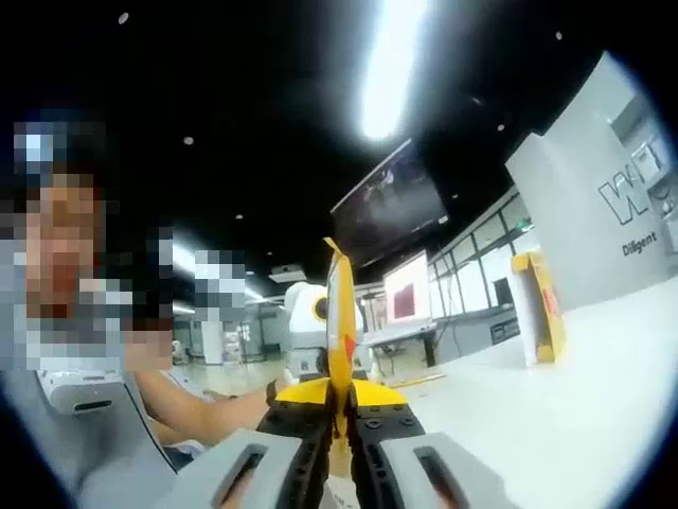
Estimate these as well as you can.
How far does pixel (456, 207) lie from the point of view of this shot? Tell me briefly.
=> Estimated at 3.442m.
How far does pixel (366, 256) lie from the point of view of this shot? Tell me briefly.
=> Estimated at 0.942m.
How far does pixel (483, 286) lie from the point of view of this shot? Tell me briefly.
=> Estimated at 3.989m.
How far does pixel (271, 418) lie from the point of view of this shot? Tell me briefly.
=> Estimated at 0.070m.
